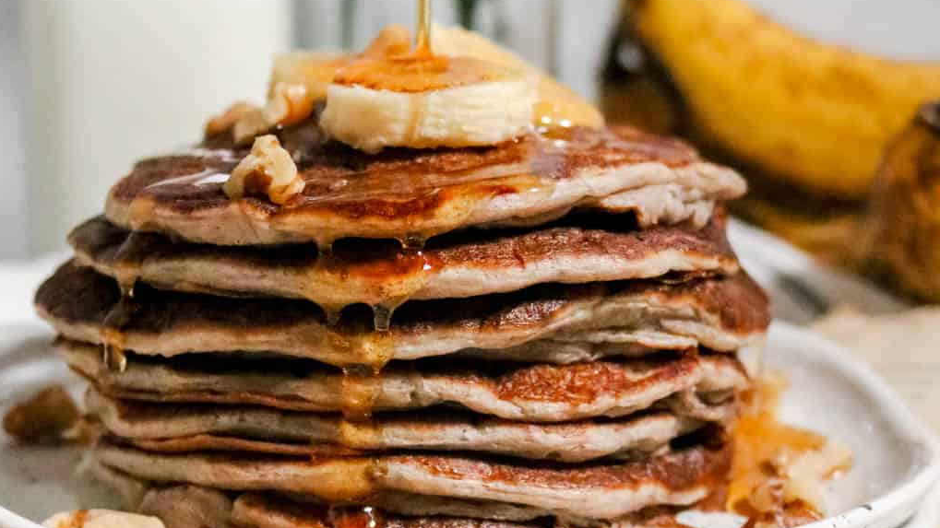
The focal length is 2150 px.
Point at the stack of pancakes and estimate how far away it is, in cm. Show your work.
Pixel: (419, 347)
Edges: (65, 347), (756, 347)
Span in the image = 756 - 65 = 691 px
Actual span ≈ 10.8 cm
Distance from the camera = focal length · actual span / span in the image = 2150 · 10.8 / 691 = 33.6 cm
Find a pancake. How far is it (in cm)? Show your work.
Pixel: (413, 322)
Edges: (37, 306), (767, 317)
Span in the image = √((767 - 37)² + (317 - 306)²) = 730 px
Actual span ≈ 11.5 cm
Distance from the camera = focal length · actual span / span in the image = 2150 · 11.5 / 730 = 33.9 cm
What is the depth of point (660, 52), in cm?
59.8
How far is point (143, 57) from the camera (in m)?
0.538
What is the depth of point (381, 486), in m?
0.330
